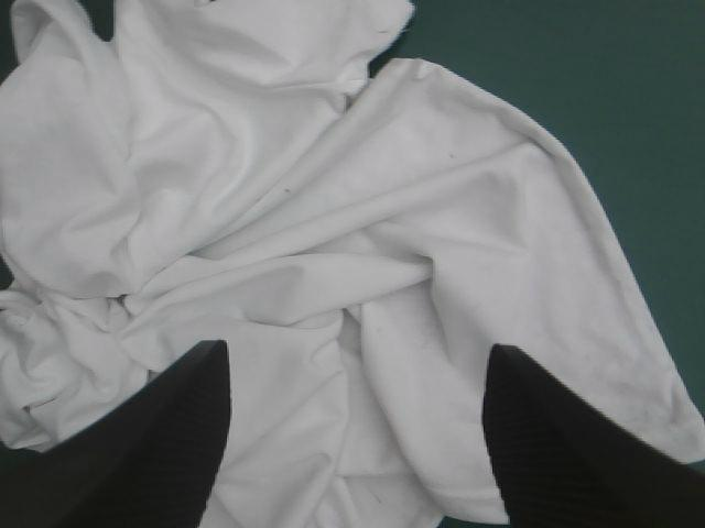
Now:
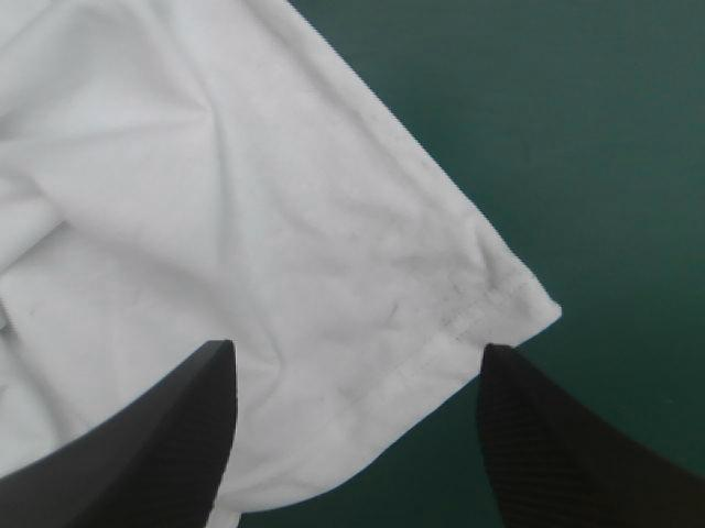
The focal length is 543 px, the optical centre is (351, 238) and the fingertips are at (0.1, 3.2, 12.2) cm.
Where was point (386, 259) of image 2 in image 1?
[604, 379]
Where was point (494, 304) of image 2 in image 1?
[671, 433]
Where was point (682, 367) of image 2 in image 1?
out of view
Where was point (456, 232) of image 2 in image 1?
[659, 378]
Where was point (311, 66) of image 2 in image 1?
[598, 245]
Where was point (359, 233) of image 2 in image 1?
[592, 356]
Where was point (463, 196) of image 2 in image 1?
[669, 356]
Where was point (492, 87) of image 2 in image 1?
out of view
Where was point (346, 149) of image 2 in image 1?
[601, 300]
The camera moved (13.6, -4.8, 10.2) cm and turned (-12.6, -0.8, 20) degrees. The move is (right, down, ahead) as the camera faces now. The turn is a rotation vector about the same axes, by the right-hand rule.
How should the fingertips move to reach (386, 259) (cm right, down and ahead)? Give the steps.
In image 1: (604, 379)
Lens distortion: small
Corrected for the turn = (604, 379) rotated by (12.6, 0.8, -20) degrees = (622, 165)
Shift in x = 622 - 386 = 236 px
Pixels from centre = 622 - 351 = 271 px
Depth = (focal length × move right - pixels from centre × move ahead) / shift = (543 × 13.6 - 271 × 10.2) / 236 = (7384.8 - 2764.2) / 236 = 4620.6 / 236 = 19.6 cm
Right of the camera = (x - centre x) × depth / focal length = (386 - 351) × 19.6 / 543 = 1.3 cm
Down from the camera = (y - centre y) × depth / focal length = (259 - 238) × 19.6 / 543 = 0.8 cm
Offset = (right, down, depth) - fingertips = (1.3, 0.8, 19.6) - (0.1, 3.2, 12.2) = (1.2, -2.4, 7.4) cm
Between the fingers? no
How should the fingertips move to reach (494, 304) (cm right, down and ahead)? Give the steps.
In image 1: (671, 433)
Lens distortion: small
Corrected for the turn = (671, 433) rotated by (12.6, 0.8, -20) degrees = (698, 192)
Shift in x = 698 - 494 = 204 px
Pixels from centre = 698 - 351 = 347 px
Depth = (focal length × move right - pixels from centre × move ahead) / shift = (543 × 13.6 - 347 × 10.2) / 204 = (7384.8 - 3539.4) / 204 = 3845.4 / 204 = 18.9 cm
Right of the camera = (x - centre x) × depth / focal length = (494 - 351) × 18.9 / 543 = 5.0 cm
Down from the camera = (y - centre y) × depth / focal length = (304 - 238) × 18.9 / 543 = 2.3 cm
Offset = (right, down, depth) - fingertips = (5.0, 2.3, 18.9) - (0.1, 3.2, 12.2) = (4.9, -0.9, 6.7) cm
Between the fingers? no
